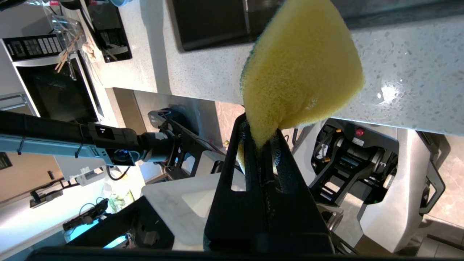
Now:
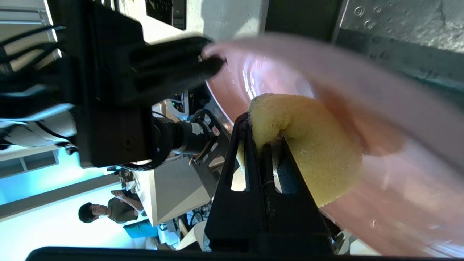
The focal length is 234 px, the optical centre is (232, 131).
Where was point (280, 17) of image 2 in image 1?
[189, 14]
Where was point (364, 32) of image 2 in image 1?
[263, 8]
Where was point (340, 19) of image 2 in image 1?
[245, 7]
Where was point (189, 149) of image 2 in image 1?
[156, 155]
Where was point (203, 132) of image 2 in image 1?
[167, 137]
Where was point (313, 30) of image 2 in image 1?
[226, 21]
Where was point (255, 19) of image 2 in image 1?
[168, 20]
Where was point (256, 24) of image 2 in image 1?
[170, 24]
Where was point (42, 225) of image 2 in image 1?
out of view
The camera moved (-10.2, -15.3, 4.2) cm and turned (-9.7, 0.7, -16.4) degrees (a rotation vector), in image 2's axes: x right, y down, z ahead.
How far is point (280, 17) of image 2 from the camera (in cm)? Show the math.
In image 1: (189, 14)
Lens distortion: small
Without the rotation = (189, 14) rotated by (9.7, -0.7, 16.4) degrees = (226, -50)
Disparity in y = -50 - 17 = -67 px
Pixels from centre = -50 - 131 = -181 px
Depth = (focal length · move down - pixels from centre · move ahead) / disparity = (234 · (-15.3) - (-181) · 4.2) / (-67) = (-3580.2 - (-760.2)) / (-67) = -2820 / (-67) = 42.1 cm
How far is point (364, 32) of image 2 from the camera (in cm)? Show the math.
In image 1: (263, 8)
Lens distortion: small
Without the rotation = (263, 8) rotated by (9.7, -0.7, 16.4) degrees = (306, -31)
Disparity in y = -31 - 32 = -63 px
Pixels from centre = -31 - 131 = -162 px
Depth = (focal length · move down - pixels from centre · move ahead) / disparity = (234 · (-15.3) - (-162) · 4.2) / (-63) = (-3580.2 - (-680.4)) / (-63) = -2899.8 / (-63) = 46.0 cm
